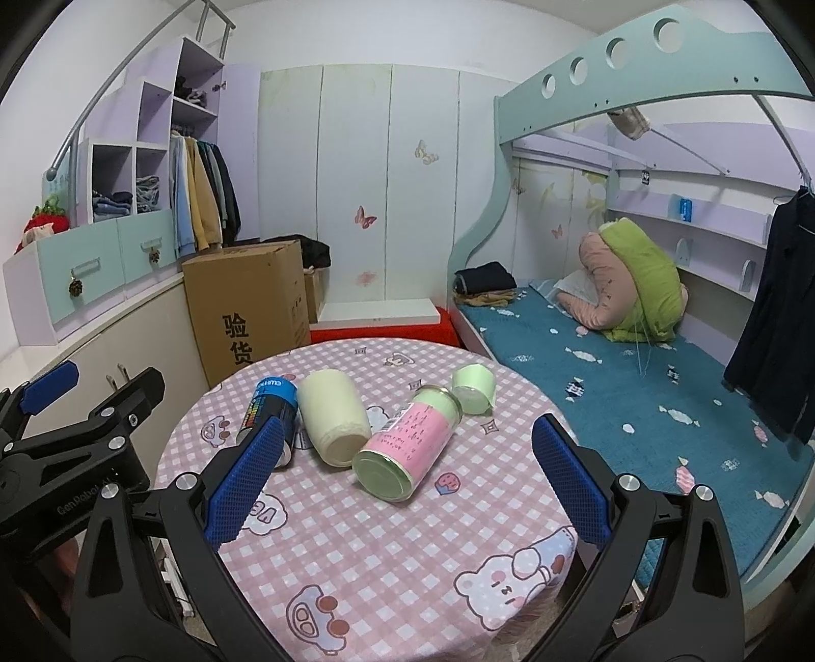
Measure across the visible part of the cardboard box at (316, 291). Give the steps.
True span ≈ 27.0 cm
Endpoints: (315, 269), (318, 320)
Apparent span = √((318 − 315)² + (320 − 269)²) = 51 px
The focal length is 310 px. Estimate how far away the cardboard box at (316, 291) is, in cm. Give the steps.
Depth = focal length × true span / apparent span = 310 × 27.0 / 51 = 164.1 cm
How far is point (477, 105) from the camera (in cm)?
148.6
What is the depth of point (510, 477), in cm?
31.1
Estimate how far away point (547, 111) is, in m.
0.998
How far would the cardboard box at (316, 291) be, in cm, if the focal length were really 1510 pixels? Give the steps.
Depth = focal length × true span / apparent span = 1510 × 27.0 / 51 = 799.4 cm
